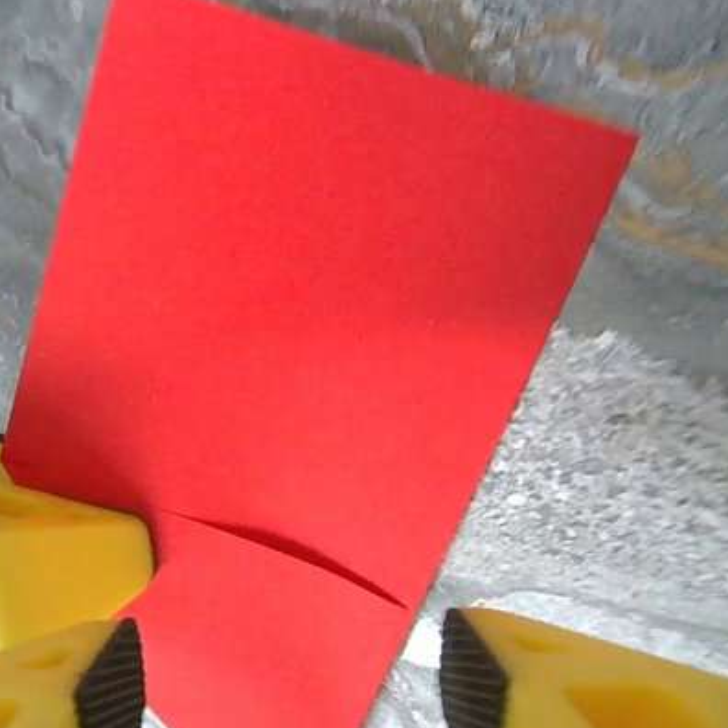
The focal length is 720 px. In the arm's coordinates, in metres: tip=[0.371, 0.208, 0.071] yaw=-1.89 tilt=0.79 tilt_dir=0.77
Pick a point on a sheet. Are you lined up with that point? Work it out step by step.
Sheet: at (317, 284)
Where the gripper would land, going straight down: (488, 536)
Error right in the picture ~ -0.024 m
Error up in the picture ~ 0.048 m
Picture right, in the arm's axes = (cos(yaw), sin(yaw)) = (cos(-1.89), sin(-1.89)) = (-0.314, -0.949)
Picture up, in the arm's axes = (-sin(yaw), cos(yaw)) = (0.949, -0.314)
Move = error right * picture right + error up * picture up = -0.024 * (-0.314, -0.949) + 0.048 * (0.949, -0.314) = (0.053, 0.008) m
Goal = tip + move = (0.371, 0.208) + (0.053, 0.008) = (0.424, 0.216) m
Length of the move = sqrt(0.053**2 + 0.008**2) = 0.054 m
Lined up (within 0.02 m)? 0.054 >= 0.02, so no
